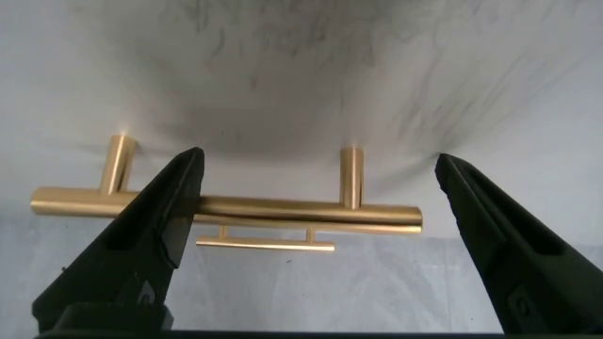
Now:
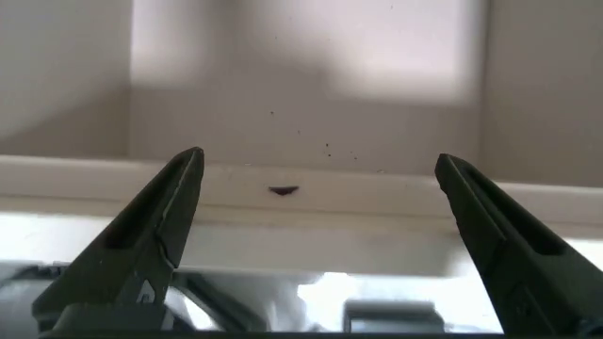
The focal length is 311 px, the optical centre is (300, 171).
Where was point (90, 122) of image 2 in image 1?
out of view
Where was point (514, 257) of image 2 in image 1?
on the gripper
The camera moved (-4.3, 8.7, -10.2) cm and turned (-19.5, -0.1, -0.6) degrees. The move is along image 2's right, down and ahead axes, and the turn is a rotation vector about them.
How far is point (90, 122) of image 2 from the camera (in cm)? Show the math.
Match in image 1: out of view, so can't triangulate
Estimated depth ≈ 23.5 cm
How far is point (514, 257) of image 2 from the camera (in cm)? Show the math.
Match in image 1: it moves with the camera, so can't triangulate
Estimated depth ≈ 8.5 cm
